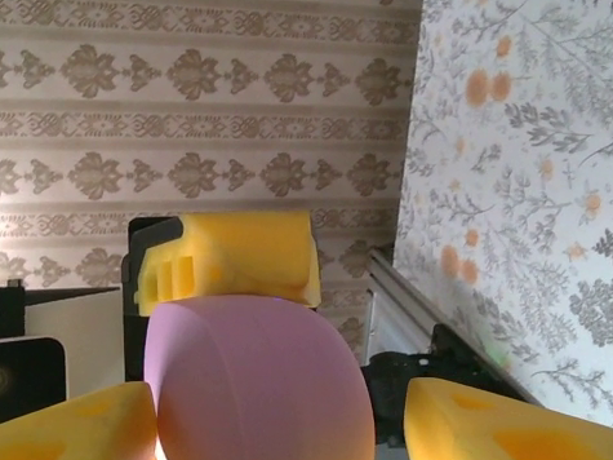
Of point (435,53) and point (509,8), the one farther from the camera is point (435,53).
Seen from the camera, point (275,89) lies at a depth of 28 in.
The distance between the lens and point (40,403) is 6 in.
